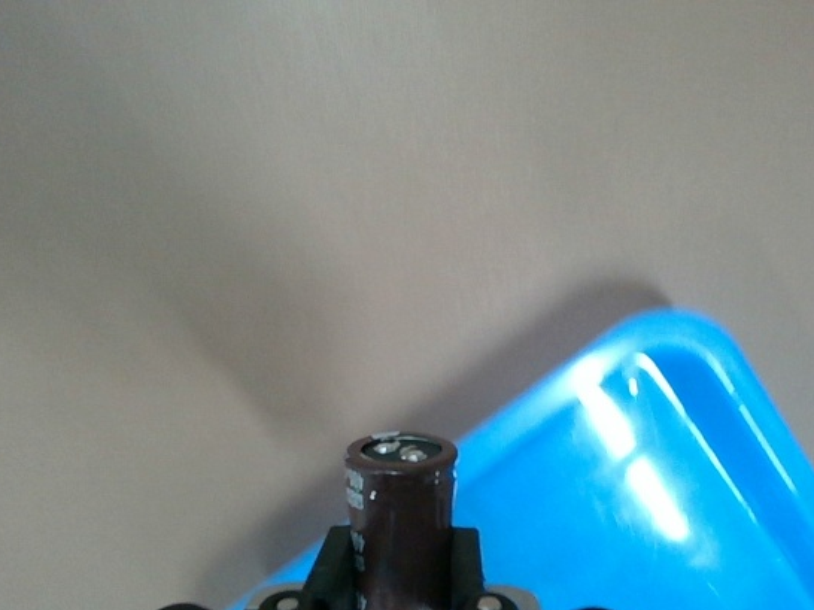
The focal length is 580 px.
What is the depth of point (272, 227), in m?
0.232
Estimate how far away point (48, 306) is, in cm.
23.2
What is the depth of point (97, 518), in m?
0.255
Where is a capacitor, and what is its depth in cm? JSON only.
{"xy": [398, 473], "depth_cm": 13.7}
